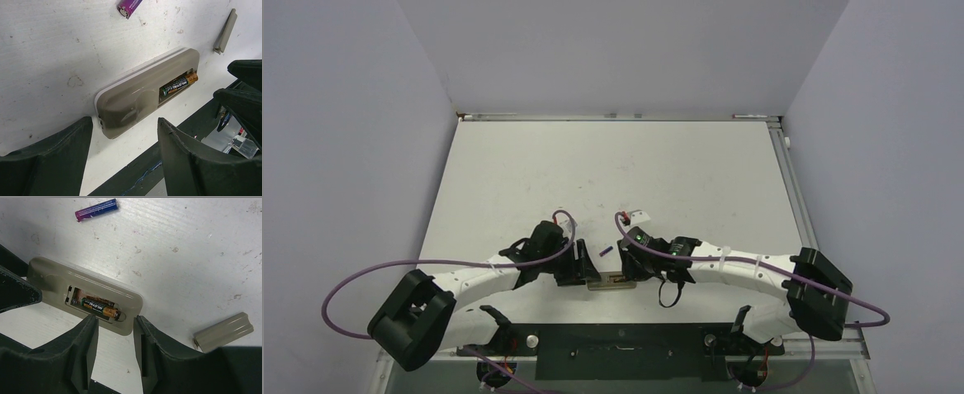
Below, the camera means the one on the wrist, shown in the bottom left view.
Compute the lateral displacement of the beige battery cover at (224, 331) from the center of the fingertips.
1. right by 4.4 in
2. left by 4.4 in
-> 1. right by 4.4 in
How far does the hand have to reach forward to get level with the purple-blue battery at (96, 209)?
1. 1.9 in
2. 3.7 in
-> 2. 3.7 in
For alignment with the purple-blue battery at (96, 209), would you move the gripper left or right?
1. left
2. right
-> 1. left
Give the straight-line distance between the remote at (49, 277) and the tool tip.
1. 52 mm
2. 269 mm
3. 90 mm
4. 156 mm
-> 3. 90 mm
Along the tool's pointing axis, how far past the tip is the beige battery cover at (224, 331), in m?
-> 0.006 m.
